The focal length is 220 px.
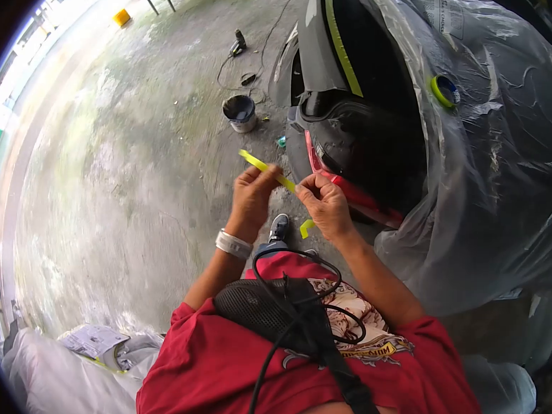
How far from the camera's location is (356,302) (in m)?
0.340

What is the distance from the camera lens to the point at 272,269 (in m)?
0.596

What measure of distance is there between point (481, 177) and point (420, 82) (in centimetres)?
25.0

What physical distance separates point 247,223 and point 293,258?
0.357 m

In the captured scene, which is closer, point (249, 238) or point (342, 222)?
point (342, 222)

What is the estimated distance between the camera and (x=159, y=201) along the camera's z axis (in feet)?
4.979

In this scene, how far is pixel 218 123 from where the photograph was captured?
1575 millimetres

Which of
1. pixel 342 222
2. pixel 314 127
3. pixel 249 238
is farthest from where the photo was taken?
pixel 314 127

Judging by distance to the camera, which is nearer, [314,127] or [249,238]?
[249,238]

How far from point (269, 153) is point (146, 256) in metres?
1.216

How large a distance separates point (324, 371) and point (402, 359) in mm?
108

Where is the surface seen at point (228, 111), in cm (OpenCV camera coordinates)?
(-32.7, -63.6, 135.2)

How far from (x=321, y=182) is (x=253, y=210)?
5.01 inches

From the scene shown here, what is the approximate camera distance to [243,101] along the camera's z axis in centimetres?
139.0

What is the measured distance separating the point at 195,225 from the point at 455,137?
153.1 centimetres

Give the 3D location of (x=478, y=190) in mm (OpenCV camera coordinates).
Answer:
(423, -43, 315)

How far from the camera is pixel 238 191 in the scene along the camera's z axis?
15.08 inches

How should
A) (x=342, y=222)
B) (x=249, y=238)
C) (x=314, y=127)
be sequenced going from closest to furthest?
(x=342, y=222) → (x=249, y=238) → (x=314, y=127)

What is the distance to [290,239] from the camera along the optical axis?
55.34 inches

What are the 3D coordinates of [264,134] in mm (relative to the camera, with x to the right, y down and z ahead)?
(-92, -534, 1553)

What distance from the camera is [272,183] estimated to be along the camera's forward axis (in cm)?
39.3

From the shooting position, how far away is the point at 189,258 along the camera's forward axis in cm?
145.6
